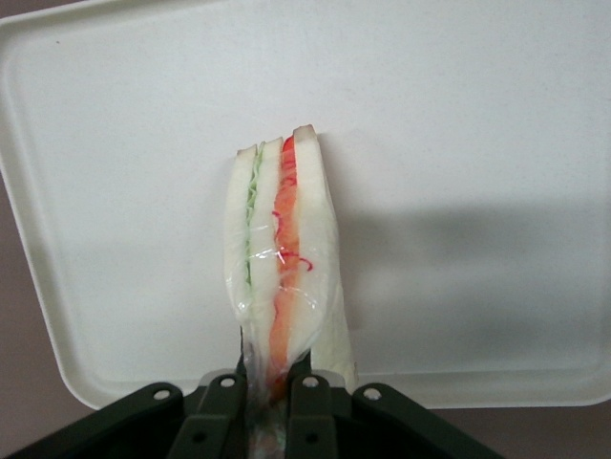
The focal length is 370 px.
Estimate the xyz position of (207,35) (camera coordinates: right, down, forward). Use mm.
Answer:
(-59, -116, 215)

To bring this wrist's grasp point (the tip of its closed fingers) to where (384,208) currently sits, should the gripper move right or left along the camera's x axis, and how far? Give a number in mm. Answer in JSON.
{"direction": "right", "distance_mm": 58}

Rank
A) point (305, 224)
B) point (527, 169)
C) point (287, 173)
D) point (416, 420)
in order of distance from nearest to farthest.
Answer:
1. point (416, 420)
2. point (305, 224)
3. point (287, 173)
4. point (527, 169)

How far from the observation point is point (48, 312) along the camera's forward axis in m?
0.267

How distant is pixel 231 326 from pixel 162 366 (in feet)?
0.213

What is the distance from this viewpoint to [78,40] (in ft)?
0.739

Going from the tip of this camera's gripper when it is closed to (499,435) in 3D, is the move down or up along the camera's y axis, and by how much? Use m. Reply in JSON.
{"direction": "down", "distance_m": 0.082}

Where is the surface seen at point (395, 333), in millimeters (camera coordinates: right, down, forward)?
(57, 64, 239)

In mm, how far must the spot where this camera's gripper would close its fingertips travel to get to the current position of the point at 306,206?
67

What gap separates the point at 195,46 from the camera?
0.217m

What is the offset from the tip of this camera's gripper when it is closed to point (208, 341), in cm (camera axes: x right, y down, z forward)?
(-5.8, 2.3, 9.6)

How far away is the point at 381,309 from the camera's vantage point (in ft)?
0.778

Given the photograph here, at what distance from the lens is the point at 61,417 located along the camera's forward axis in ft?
0.972

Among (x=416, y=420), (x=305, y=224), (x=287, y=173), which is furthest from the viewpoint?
(x=287, y=173)

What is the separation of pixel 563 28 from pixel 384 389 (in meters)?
0.203

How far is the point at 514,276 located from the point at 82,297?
292 millimetres

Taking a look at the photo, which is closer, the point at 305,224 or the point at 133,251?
the point at 305,224

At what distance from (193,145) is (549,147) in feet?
0.678

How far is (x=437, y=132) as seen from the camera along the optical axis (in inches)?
8.24

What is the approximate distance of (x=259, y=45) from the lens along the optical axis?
0.696 ft

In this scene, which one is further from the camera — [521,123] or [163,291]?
[163,291]

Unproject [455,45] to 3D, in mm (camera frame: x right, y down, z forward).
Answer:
(80, -102, 198)

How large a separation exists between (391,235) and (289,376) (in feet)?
0.409

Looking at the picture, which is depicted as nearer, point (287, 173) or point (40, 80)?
point (287, 173)

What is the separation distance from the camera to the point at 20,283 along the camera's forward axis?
27.3 centimetres

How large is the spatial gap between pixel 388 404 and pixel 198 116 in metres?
0.193

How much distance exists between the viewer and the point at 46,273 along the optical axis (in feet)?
0.871
